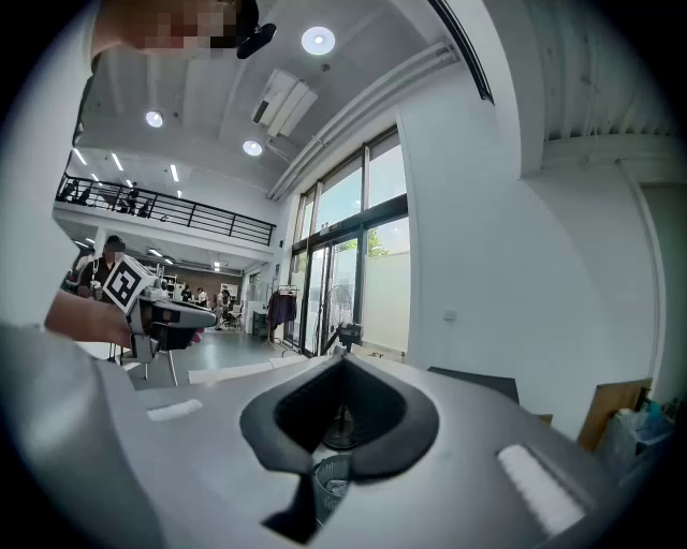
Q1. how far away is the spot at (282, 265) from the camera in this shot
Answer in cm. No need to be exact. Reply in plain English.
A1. 422 cm from the camera.

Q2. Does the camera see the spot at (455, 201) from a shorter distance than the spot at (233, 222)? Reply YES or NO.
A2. YES

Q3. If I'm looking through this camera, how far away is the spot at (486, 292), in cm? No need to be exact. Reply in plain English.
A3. Depth: 102 cm.

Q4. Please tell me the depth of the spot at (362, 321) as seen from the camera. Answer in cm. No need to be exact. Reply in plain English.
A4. The spot at (362, 321) sits about 231 cm away.

